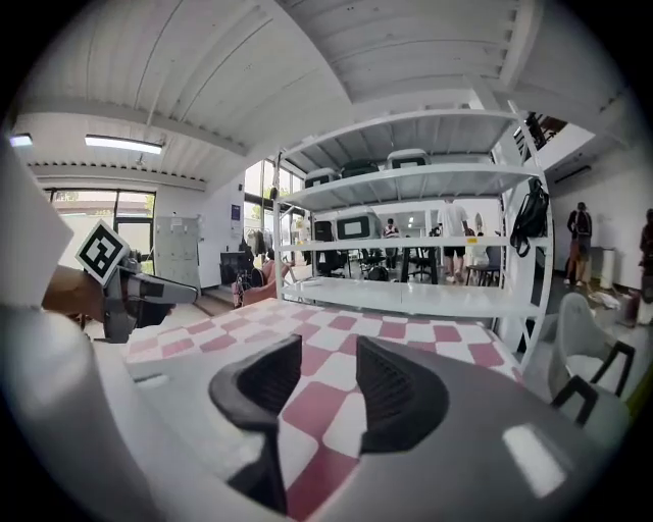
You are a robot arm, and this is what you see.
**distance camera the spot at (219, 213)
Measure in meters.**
Estimated at 3.623 m.

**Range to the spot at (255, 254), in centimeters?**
It's roughly 463.5 cm from the lens.

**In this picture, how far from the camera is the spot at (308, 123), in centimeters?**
Its depth is about 172.0 cm.

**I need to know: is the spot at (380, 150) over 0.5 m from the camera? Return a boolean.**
true

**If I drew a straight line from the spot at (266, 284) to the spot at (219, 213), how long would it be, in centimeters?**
Approximately 323.3 cm.

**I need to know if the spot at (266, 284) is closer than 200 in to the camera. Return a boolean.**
true

